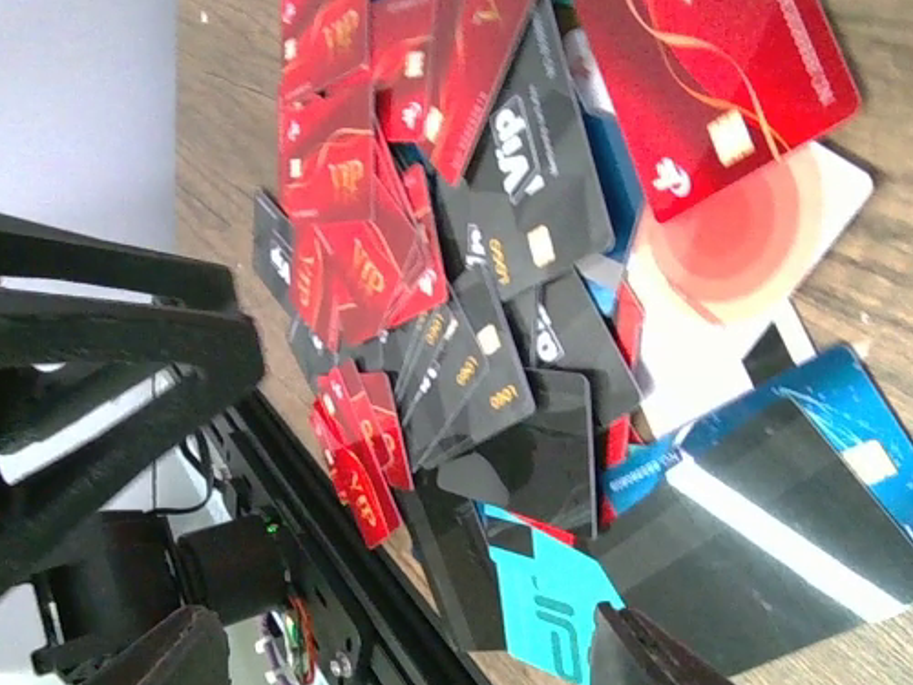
If the hand sits mid-frame, which side of it, left or right, has less room to spare because of the glossy black card at (760,550)? Right.
If I rotate the picture 90 degrees clockwise, is the gripper below or above the glossy black card at (760,550)? Above.
